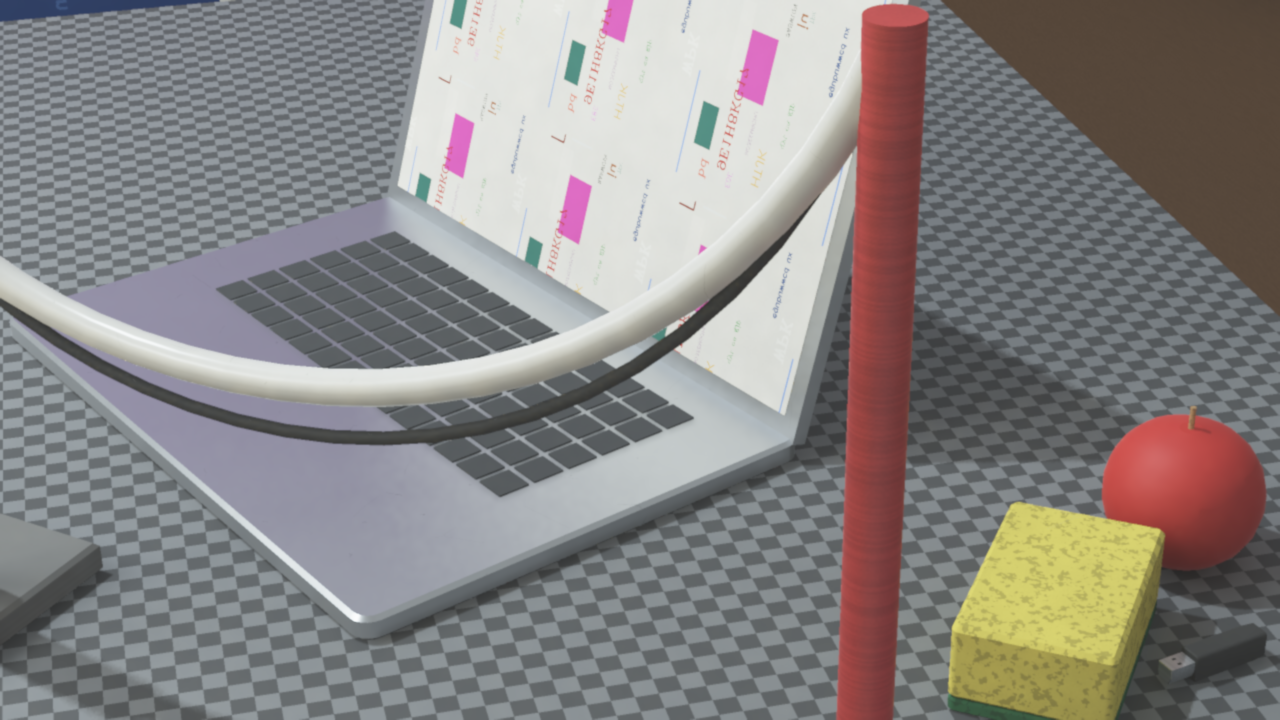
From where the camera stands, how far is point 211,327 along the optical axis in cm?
115.8

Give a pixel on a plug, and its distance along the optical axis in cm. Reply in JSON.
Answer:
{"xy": [1215, 654], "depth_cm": 90.3}

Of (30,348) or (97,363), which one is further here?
(30,348)

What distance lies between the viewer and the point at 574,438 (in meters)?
1.06

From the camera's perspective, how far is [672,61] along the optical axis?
110.6cm

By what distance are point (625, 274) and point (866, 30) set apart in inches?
20.62

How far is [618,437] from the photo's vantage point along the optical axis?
1.05m

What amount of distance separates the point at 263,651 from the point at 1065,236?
54.8cm

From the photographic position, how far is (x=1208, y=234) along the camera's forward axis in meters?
3.25

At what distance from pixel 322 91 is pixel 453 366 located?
0.75 metres

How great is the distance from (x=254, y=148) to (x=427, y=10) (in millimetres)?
186

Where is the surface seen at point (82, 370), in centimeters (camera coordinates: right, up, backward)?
(-27.5, -0.5, -112.0)

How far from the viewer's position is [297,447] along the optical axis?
1.05 metres

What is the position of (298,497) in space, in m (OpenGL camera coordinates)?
(-0.152, -0.061, -1.014)

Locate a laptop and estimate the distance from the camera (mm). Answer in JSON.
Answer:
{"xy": [503, 253], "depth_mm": 1216}

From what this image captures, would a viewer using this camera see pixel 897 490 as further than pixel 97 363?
No

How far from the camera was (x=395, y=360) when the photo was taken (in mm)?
1123

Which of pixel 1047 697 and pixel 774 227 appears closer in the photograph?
pixel 774 227

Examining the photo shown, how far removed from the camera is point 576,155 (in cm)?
116.5
